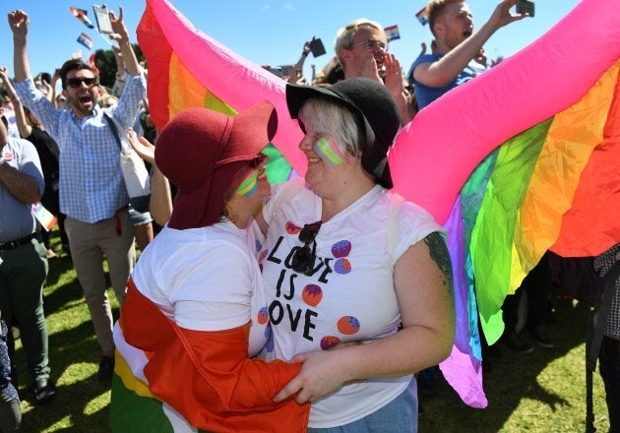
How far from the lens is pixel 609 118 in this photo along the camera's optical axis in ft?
4.91

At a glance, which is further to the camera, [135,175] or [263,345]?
[135,175]

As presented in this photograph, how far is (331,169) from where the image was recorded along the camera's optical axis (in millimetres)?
1414

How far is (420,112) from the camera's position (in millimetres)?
1588

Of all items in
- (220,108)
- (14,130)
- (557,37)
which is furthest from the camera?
(14,130)

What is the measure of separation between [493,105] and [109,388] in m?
3.44

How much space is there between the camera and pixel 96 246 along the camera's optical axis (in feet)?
12.0

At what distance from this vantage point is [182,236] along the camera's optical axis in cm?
130

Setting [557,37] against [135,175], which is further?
[135,175]

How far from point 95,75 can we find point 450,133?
3268 mm

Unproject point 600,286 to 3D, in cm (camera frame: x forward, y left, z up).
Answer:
(198, -122, -29)

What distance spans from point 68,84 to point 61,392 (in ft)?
7.62

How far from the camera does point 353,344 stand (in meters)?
1.37

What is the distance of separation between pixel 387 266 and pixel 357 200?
0.79 feet

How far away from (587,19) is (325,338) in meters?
1.12

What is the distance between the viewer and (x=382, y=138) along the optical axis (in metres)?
1.38

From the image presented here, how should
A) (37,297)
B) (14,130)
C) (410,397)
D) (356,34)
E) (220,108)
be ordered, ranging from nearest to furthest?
(410,397), (220,108), (356,34), (37,297), (14,130)

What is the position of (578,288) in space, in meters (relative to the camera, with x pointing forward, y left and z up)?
(2.11, -1.20, -0.32)

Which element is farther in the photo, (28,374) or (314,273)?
(28,374)

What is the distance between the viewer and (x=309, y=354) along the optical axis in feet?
4.28

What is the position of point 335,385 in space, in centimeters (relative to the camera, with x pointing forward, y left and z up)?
(126, -7, -45)

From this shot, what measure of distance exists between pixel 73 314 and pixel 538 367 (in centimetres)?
444

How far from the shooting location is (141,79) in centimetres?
351
